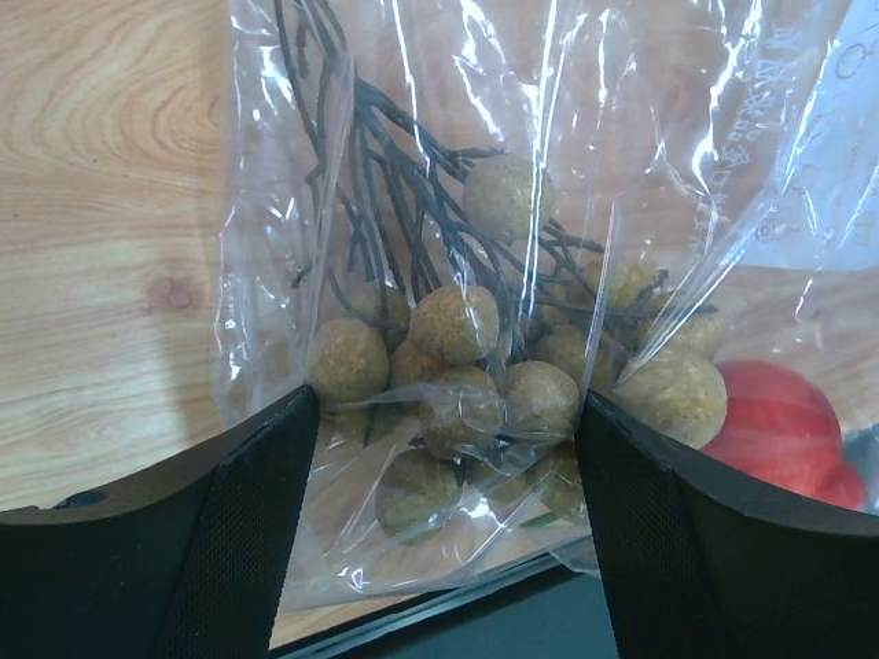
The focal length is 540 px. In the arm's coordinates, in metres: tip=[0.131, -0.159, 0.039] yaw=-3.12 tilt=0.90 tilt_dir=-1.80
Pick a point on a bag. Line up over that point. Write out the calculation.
Bag: at (414, 143)
Where the gripper would land: (444, 407)
Offset right in the image ~ -0.003 m
Offset up in the image ~ 0.081 m
Image right, in the arm's axes = (cos(yaw), sin(yaw)) = (cos(-3.12), sin(-3.12)) = (-1.000, -0.022)
Image up, in the arm's axes = (-sin(yaw), cos(yaw)) = (0.022, -1.000)
Move = offset right * image right + offset up * image up = -0.003 * (-1.000, -0.022) + 0.081 * (0.022, -1.000) = (0.005, -0.081) m
Target = tip + move = (0.131, -0.159) + (0.005, -0.081) = (0.136, -0.240) m
Length of the move = sqrt(0.005**2 + (-0.081)**2) = 0.081 m
Lined up to begin with (within 0.02 m)? 0.081 >= 0.02, so no
